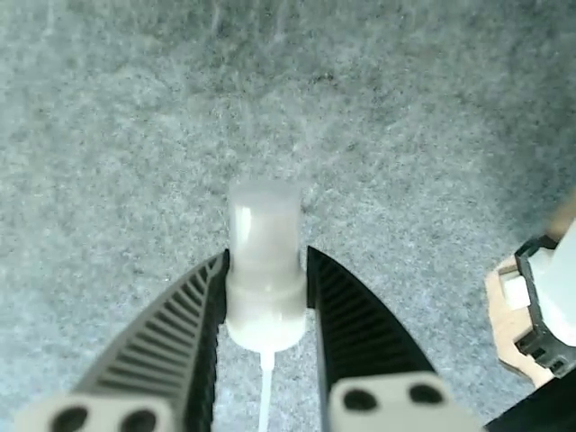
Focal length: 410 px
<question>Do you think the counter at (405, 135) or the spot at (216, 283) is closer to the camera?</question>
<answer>spot at (216, 283)</answer>
